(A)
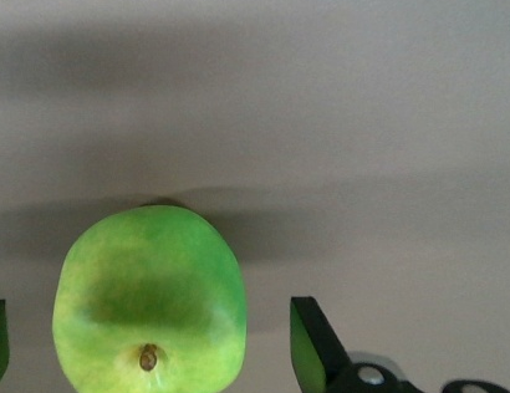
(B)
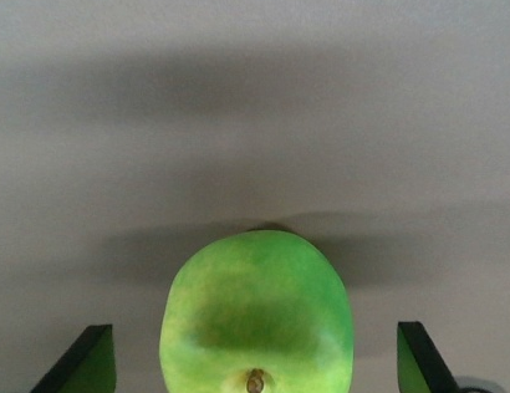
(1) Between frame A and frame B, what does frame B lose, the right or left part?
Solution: right
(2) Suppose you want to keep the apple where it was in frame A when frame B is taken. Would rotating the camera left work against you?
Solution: yes
